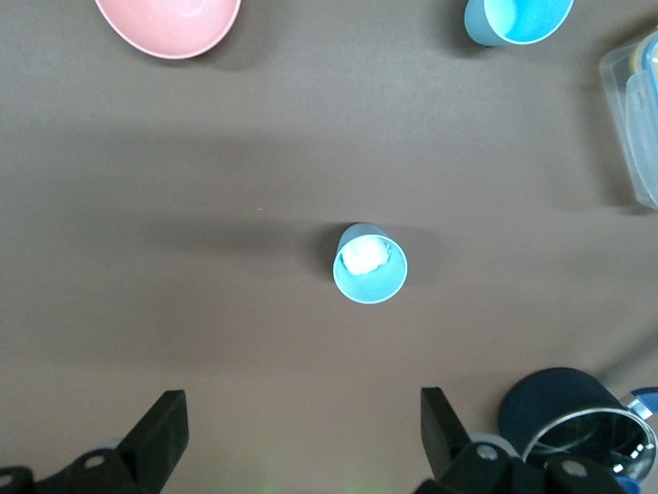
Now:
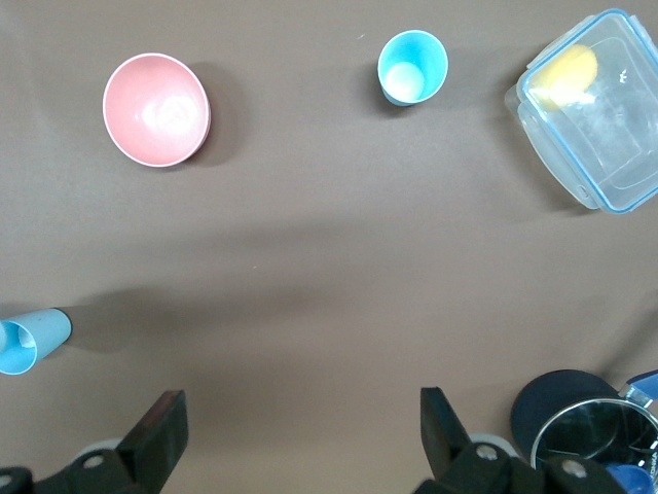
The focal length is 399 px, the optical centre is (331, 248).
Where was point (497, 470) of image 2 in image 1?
on the gripper
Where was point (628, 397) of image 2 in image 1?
[630, 408]
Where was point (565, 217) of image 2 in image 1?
[618, 215]
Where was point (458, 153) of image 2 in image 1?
[527, 119]
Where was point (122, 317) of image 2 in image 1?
[85, 241]
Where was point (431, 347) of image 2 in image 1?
[440, 327]
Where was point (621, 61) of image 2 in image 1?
out of view
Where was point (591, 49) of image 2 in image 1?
out of view
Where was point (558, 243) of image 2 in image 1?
[602, 241]
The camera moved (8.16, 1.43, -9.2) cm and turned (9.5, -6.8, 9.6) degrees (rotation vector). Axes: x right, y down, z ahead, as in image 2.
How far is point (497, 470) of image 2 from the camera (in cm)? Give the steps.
Same point in image 1: it moves with the camera, so can't triangulate
Depth ≈ 9.7 cm
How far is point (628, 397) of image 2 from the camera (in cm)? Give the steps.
Same point in image 1: (630, 408)
Lens distortion: small
Corrected for the turn = (630, 408) rotated by (-9.5, 6.8, -9.6) degrees = (776, 446)
Disparity in x = 776 - 628 = 148 px
Pixels from centre = 776 - 331 = 445 px
Depth = (focal length · move right - pixels from centre · move ahead) / disparity = (399 · 8.16 - 445 · (-9.2)) / 148 = (3255.84 - (-4094)) / 148 = 7349.84 / 148 = 49.7 cm
